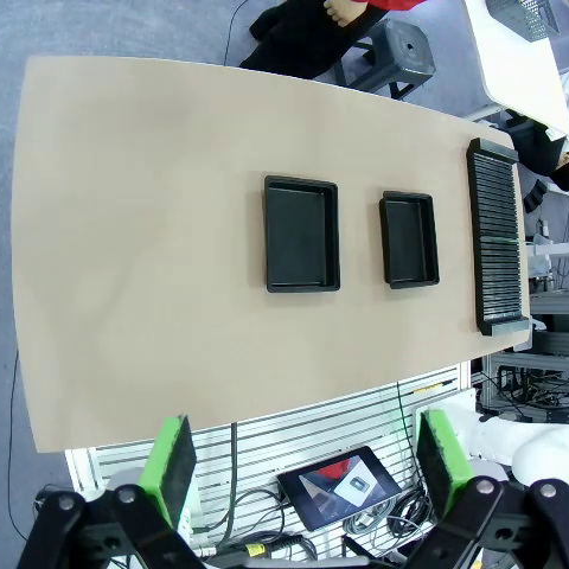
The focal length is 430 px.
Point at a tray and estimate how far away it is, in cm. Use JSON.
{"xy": [299, 206], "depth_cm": 72.7}
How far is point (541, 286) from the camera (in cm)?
280.9
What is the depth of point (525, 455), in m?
0.78
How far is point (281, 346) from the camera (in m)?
0.71
